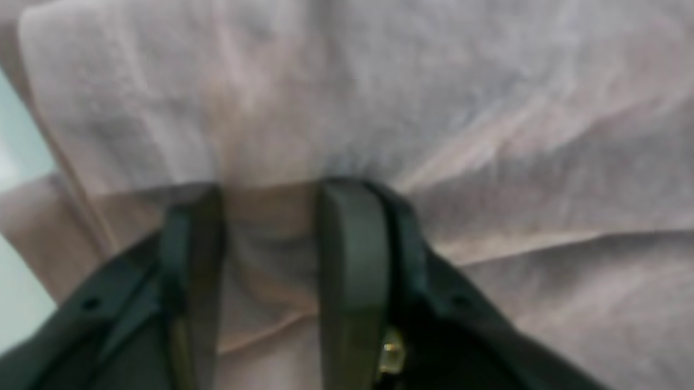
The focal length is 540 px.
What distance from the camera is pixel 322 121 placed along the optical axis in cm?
9.8

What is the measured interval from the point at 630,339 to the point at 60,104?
120 mm

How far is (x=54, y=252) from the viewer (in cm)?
10.4

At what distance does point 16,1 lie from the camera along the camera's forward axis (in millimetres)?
97

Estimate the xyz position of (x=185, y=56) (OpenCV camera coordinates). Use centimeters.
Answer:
(-2.8, -2.4, 9.4)

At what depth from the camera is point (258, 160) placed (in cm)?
10.0

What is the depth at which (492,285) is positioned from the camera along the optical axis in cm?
11.1

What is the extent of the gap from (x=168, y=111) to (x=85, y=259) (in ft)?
0.119

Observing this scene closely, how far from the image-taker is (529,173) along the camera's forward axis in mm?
104

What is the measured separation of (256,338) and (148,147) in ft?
0.148

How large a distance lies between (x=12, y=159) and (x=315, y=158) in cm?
6.8

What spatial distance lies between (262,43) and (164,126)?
0.90 inches

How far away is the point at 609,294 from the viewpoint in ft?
0.371

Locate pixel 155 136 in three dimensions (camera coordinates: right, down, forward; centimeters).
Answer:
(-3.5, -1.1, 9.6)

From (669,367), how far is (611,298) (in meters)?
0.019

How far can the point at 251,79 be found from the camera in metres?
0.096

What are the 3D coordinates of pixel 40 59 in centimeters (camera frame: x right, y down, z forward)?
(-5.4, -2.4, 9.1)

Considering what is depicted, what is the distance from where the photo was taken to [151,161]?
97 mm
